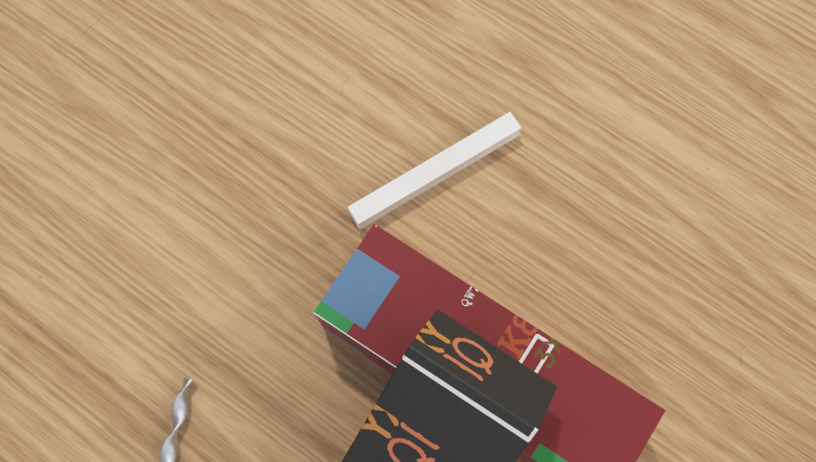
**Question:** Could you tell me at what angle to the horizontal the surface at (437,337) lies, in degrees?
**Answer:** 48

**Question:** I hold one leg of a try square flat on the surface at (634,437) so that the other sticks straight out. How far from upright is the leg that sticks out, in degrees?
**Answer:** 0

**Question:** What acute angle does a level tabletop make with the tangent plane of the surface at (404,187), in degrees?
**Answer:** 0

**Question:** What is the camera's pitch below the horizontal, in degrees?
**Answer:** 76

